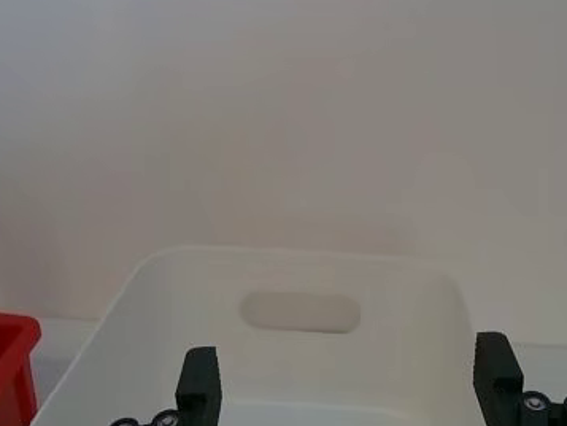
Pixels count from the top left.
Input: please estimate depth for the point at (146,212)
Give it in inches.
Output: 18.6
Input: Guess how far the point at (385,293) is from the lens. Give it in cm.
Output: 38.7
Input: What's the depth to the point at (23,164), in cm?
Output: 46.7
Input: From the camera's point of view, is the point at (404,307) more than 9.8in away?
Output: yes
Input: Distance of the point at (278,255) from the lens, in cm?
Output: 39.5
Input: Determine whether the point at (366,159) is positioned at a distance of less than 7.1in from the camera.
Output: no
